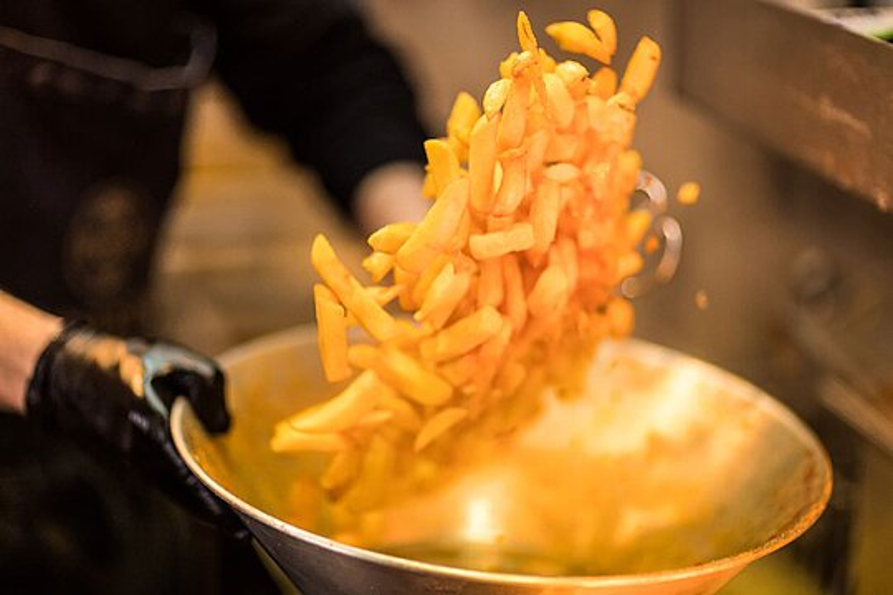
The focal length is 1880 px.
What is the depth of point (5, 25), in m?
1.551
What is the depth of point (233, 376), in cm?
123.7
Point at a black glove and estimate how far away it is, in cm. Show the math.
Pixel: (131, 405)
Opposite edges: (48, 346), (245, 531)
Apparent size = sqrt((245 - 48)^2 + (531 - 346)^2) = 270 px
Physical size: about 17.1 cm
Depth = focal length * physical size / apparent size = 1880 * 17.1 / 270 = 119.1 cm
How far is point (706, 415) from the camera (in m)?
1.240
